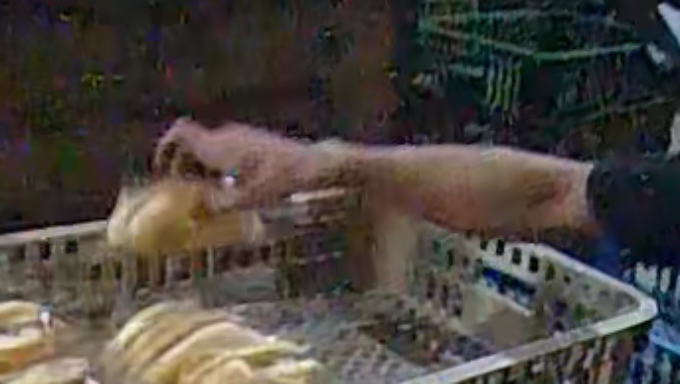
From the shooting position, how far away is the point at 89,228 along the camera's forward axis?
108.8cm

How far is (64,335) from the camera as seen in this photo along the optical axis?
1.041m

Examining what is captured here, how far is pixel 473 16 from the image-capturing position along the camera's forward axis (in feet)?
2.869

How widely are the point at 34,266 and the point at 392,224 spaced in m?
0.350

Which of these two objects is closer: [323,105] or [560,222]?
[323,105]

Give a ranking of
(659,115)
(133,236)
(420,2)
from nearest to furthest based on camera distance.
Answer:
1. (420,2)
2. (659,115)
3. (133,236)

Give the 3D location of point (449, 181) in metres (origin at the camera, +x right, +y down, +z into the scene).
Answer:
(0.107, -0.011, 1.085)

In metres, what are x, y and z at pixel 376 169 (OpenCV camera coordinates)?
(0.035, -0.022, 1.069)

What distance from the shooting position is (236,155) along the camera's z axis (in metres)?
1.044

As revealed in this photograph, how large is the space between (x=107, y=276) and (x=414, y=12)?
0.436 m

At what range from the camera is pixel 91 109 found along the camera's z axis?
3.504 feet

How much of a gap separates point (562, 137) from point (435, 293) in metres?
0.281

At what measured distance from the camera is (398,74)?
0.937 m

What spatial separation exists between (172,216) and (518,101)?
336 millimetres

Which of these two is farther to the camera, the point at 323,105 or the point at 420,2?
the point at 323,105

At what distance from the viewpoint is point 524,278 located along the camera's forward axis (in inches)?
46.51

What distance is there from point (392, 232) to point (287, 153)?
0.172m

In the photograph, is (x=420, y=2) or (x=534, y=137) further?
(x=534, y=137)

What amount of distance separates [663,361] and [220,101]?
55.7 cm

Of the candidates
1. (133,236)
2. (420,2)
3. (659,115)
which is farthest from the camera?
(133,236)

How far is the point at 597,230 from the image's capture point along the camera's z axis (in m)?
1.094

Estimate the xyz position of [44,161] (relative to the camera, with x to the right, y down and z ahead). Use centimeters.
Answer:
(-29.6, -3.1, 115.1)

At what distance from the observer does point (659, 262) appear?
1073 mm
